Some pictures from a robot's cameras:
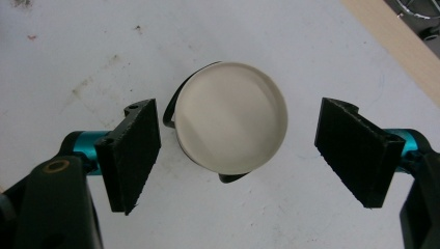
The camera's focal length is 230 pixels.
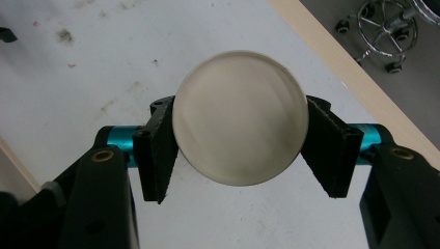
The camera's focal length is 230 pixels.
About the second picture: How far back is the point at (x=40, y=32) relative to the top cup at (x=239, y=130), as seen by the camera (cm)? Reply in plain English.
I'd say 27.6 cm.

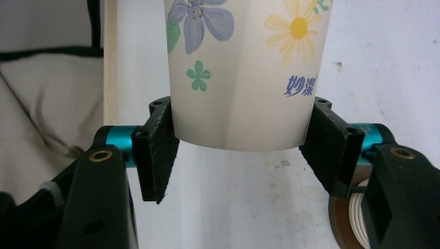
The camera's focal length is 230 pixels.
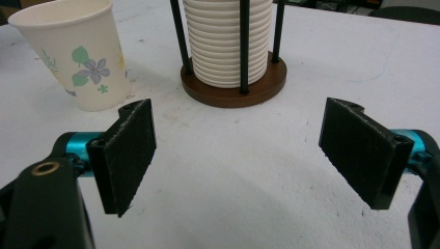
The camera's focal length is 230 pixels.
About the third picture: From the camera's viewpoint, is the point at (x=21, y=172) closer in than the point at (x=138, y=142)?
no

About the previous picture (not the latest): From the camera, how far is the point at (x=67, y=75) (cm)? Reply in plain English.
Somewhere near 34.9 cm.

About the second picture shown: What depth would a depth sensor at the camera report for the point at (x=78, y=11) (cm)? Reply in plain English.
Close to 39.0 cm.

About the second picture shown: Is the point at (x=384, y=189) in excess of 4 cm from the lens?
yes

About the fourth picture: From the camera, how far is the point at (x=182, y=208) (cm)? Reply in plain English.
It's about 13.1 cm away.

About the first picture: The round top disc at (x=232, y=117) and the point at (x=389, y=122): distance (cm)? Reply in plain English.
They're about 30.1 cm apart.

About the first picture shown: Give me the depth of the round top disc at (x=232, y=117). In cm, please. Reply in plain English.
Roughly 11.8 cm.

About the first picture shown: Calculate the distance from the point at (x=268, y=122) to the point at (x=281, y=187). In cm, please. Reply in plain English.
Roughly 20.4 cm in a straight line.

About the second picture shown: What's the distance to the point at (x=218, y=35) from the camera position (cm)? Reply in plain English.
About 41.1 cm from the camera.

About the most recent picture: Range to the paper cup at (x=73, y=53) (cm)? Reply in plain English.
Roughly 16.8 cm from the viewpoint.

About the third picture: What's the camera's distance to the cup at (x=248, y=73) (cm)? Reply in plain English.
The camera is 6.4 cm from the cup at (x=248, y=73).

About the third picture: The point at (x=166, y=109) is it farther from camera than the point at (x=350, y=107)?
no

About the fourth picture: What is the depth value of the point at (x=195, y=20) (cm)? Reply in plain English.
Somewhere near 17.3 cm.

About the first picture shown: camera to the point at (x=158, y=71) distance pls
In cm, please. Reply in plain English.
29.8 cm, roughly.

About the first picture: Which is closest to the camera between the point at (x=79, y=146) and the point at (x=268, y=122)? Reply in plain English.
The point at (x=79, y=146) is in front.

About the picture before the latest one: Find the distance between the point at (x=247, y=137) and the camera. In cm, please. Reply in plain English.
Around 7.1 cm.

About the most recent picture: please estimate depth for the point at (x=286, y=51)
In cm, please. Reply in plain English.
The camera is 27.0 cm from the point at (x=286, y=51).

